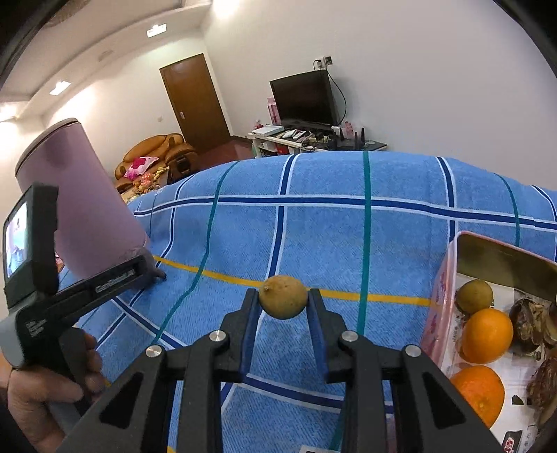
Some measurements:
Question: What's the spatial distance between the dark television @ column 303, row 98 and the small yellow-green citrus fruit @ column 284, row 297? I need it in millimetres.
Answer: 1794

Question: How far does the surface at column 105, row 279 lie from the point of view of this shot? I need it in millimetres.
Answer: 109

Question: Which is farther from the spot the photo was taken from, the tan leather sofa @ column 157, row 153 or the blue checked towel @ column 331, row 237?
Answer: tan leather sofa

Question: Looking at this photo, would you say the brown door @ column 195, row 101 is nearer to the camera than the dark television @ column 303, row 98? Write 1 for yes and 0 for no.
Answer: 0

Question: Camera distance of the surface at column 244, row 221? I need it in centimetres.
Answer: 20.8

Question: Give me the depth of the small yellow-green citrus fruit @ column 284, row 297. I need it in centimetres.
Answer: 10.7

